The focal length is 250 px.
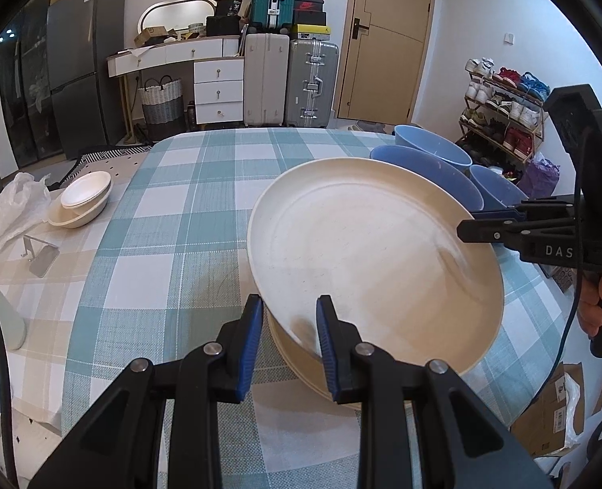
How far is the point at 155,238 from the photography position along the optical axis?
30.5cm

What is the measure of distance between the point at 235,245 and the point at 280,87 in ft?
6.744

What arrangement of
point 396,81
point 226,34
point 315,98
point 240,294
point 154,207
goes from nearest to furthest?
point 240,294
point 154,207
point 226,34
point 315,98
point 396,81

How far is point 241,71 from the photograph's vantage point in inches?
64.99

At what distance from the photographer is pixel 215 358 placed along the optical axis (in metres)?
0.072

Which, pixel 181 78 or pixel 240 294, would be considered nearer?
pixel 240 294

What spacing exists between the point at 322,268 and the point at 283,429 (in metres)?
0.146

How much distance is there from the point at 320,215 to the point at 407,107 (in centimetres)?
341.1

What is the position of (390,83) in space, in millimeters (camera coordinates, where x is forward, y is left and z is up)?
(2449, -1157, 1988)

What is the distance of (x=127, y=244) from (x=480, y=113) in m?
2.658

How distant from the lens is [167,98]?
5.276 ft

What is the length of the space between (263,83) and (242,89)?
18.6 cm

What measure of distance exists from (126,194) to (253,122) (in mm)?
1948

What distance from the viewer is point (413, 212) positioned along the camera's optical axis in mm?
245

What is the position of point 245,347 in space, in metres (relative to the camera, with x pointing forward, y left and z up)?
(0.082, 0.019, -0.037)

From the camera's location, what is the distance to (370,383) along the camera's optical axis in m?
0.063

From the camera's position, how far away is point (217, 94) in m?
1.749

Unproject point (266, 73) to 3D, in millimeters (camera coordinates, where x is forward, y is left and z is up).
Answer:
(1715, 275, 1451)

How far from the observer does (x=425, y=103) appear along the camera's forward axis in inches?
103.35

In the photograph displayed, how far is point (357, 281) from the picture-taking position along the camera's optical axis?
0.644 feet

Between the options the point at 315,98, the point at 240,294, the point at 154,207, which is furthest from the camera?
the point at 315,98

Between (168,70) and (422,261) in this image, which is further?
(168,70)

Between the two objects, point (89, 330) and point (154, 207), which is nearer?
point (89, 330)
